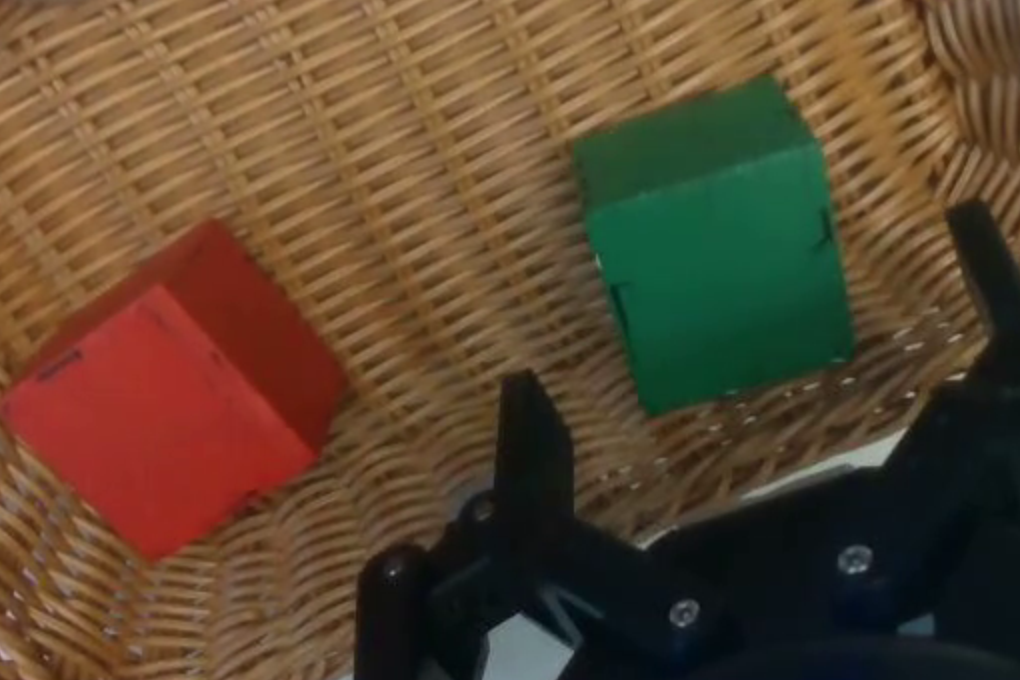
Which side of the red block at (x=177, y=389), right or left from the camera's view, is nearer to the green block at (x=719, y=245) for a hand to reach in? Answer: right
Which way in the image should the red block at (x=177, y=389) be dragged so it ends up nearer the green block at (x=719, y=245), left or right? Answer: right
